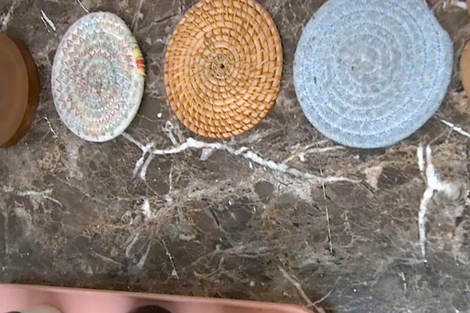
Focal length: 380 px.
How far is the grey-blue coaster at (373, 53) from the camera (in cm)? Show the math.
Physical size ≈ 10.6 cm
Edge pixels: (326, 2), (415, 130)
Apparent size = √((415 − 326)² + (130 − 2)²) = 156 px
Depth = focal length × physical size / apparent size = 380 × 10.6 / 156 = 25.8 cm
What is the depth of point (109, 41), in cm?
33.8
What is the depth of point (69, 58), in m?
0.353
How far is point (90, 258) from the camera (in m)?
0.360
